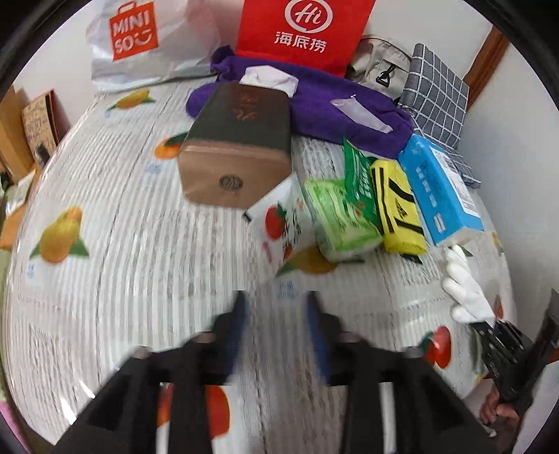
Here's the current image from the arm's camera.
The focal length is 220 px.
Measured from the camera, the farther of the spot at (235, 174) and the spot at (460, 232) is the spot at (460, 232).
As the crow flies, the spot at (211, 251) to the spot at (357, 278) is 12.5 cm.
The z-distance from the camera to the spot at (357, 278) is 17.8 cm.
